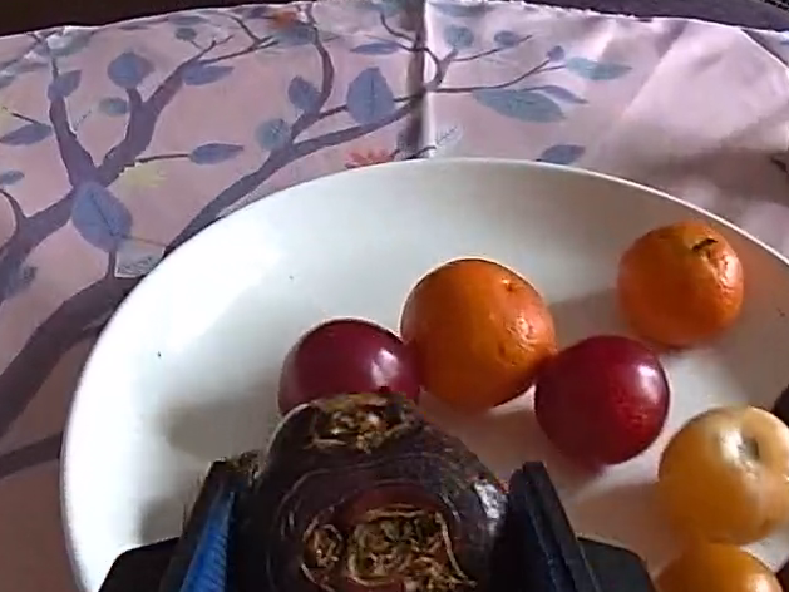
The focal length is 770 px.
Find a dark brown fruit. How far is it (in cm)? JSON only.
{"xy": [369, 563], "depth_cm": 10.1}
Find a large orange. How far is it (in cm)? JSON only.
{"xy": [473, 320], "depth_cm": 22.1}
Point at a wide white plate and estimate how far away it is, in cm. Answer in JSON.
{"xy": [173, 394], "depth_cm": 23.1}
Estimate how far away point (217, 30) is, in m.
0.47
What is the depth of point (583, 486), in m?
0.22
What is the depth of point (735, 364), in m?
0.26
